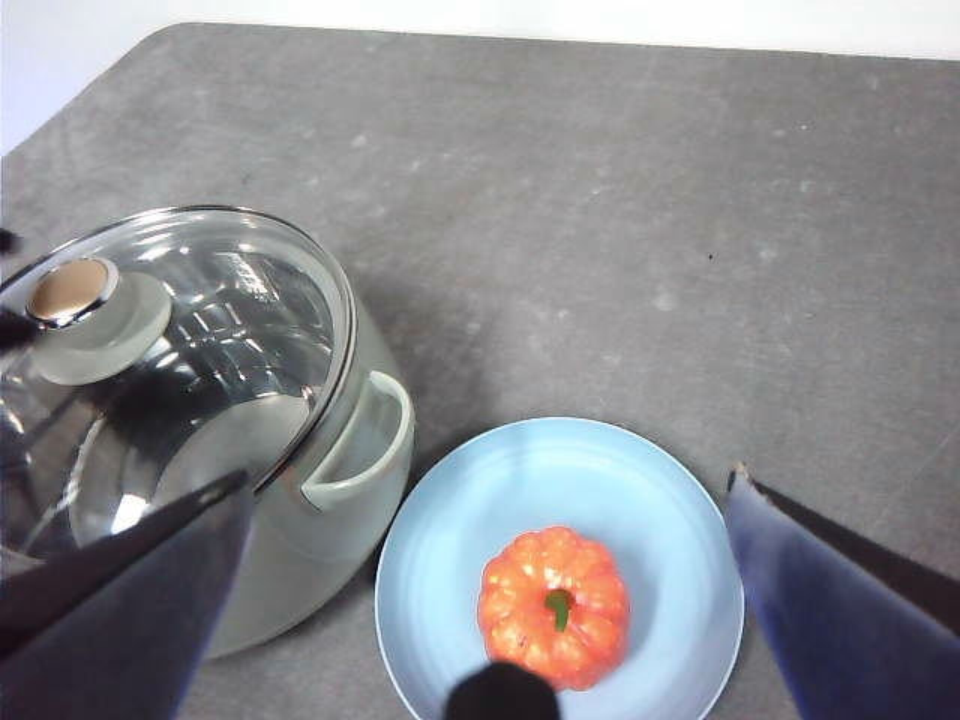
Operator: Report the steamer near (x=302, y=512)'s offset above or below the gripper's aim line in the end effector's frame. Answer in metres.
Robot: down 0.113 metres
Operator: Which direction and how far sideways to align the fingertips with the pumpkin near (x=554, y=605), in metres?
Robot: right 0.030 metres
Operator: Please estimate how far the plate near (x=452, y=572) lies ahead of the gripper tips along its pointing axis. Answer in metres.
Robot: about 0.214 metres
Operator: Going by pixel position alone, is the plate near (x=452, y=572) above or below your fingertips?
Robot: below
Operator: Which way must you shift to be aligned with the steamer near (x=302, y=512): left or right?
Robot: left
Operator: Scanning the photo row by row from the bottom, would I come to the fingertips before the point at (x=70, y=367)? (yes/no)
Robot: yes
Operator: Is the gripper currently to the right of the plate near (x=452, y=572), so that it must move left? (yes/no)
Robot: yes
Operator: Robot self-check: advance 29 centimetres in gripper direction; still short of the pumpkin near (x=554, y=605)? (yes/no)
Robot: no
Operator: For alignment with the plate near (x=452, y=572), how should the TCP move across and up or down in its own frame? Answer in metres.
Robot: left 0.023 metres / down 0.192 metres
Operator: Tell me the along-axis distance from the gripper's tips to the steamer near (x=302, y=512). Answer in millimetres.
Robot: about 159 millimetres
